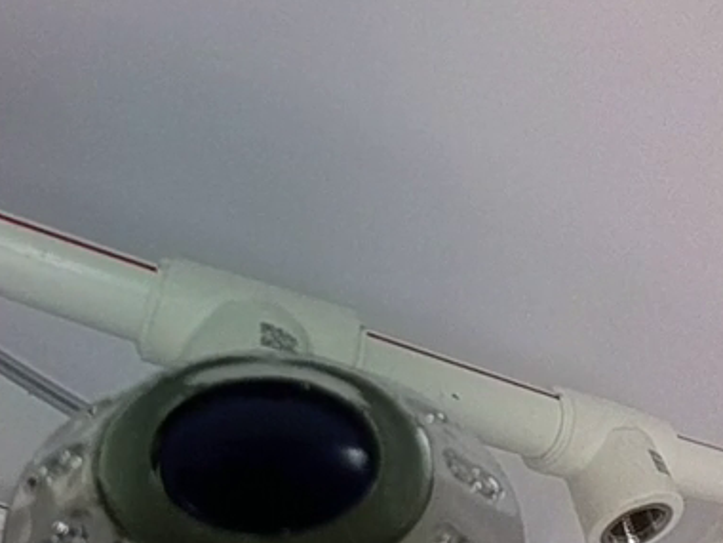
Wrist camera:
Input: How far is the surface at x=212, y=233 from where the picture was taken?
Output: 59.6 centimeters.
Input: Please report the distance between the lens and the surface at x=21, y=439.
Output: 57.8 centimeters.
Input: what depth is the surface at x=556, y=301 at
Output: 55.9 centimeters.
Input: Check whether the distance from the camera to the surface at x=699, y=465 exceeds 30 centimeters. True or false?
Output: False.
